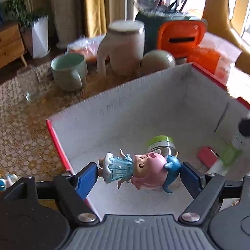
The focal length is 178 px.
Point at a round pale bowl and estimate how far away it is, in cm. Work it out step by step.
Location: (157, 61)
Edges: (140, 65), (172, 55)
Size in pixels = √((172 - 140)² + (65 - 55)²) = 34 px
Actual size ≈ 7.9 cm
Depth = focal length · actual size / size in pixels = 178 · 7.9 / 34 = 41.4 cm
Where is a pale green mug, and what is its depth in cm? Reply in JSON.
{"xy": [69, 72], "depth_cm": 35.5}
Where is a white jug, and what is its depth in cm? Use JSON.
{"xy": [125, 47], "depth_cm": 38.5}
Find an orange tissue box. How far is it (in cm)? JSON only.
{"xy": [180, 38], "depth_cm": 45.7}
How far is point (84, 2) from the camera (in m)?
1.237
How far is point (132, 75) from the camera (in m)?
0.455
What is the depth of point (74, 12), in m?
1.367
